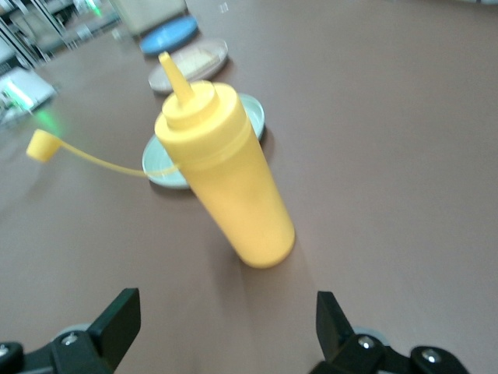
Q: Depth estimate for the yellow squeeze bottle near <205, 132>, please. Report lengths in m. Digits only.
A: 0.182
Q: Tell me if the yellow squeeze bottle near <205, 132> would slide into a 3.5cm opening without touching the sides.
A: no
